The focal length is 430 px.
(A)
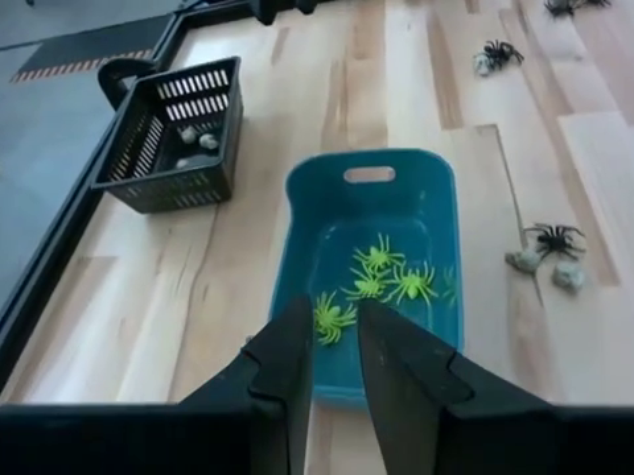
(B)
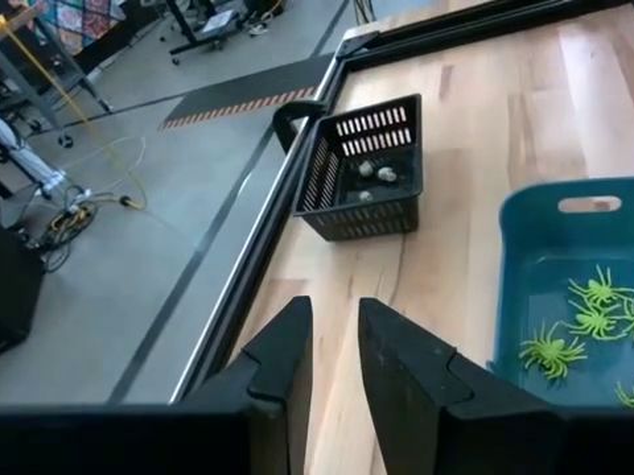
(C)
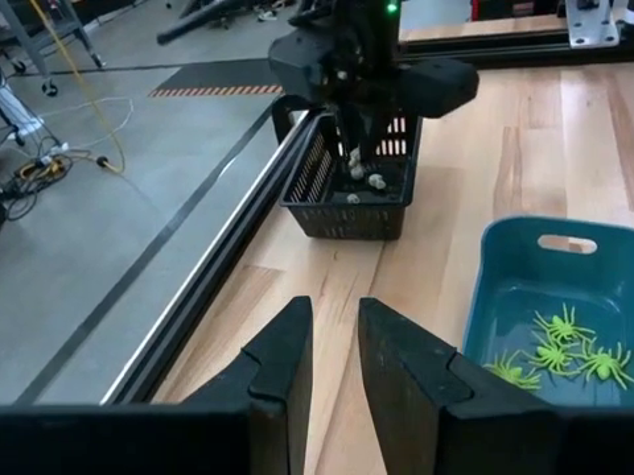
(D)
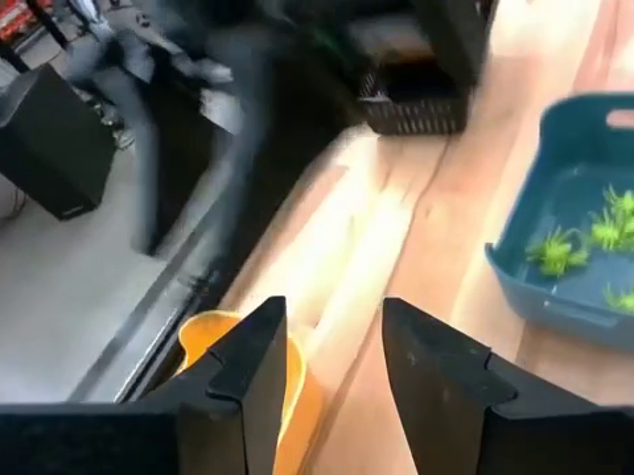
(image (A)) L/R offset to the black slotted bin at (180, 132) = 5.2 in to the left
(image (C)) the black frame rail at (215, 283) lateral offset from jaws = 3.3 in to the left
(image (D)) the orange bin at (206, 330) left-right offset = 2.8 in to the left
